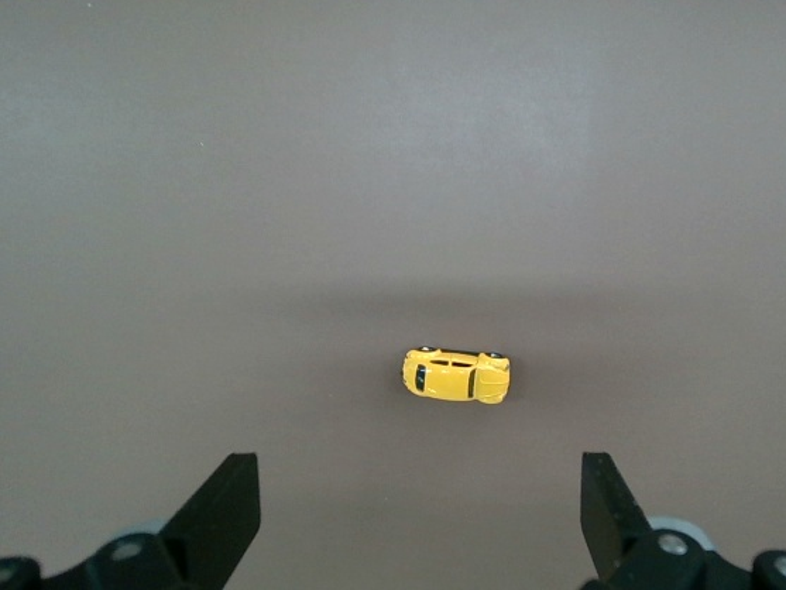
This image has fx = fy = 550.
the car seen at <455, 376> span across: 4.7 cm
